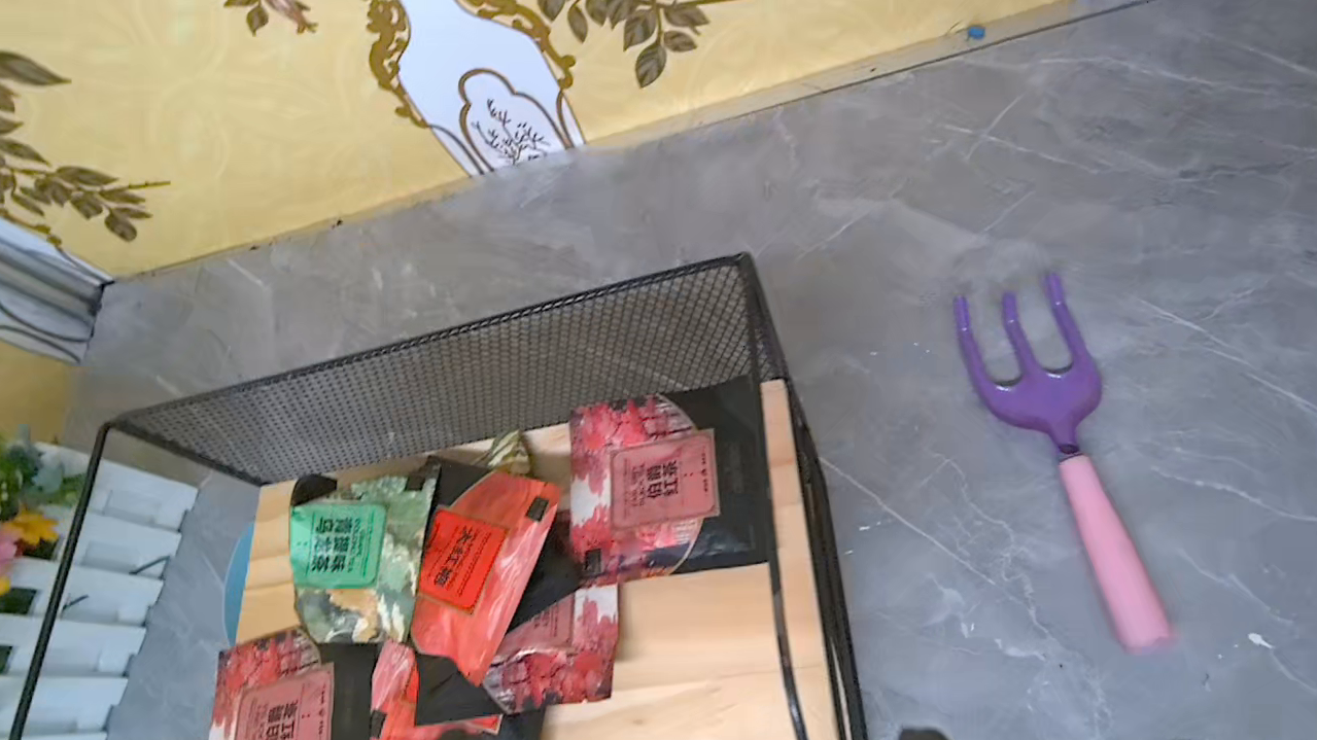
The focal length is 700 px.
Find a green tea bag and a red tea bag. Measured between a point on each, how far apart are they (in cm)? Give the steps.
Green tea bag: pixel (357, 523), depth ≈ 33.2 cm
Red tea bag: pixel (494, 509), depth ≈ 32.1 cm
Offset in the image plane ≈ 6.9 cm
Depth offset = 33.2 - 32.1 = 1.1 cm
Straight-line distance = √(offset in the image plane² + depth offset²) = √(6.9² + 1.1²) = 7.0 cm
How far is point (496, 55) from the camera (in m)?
0.567
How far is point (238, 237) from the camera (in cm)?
71.8
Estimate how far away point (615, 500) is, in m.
0.318
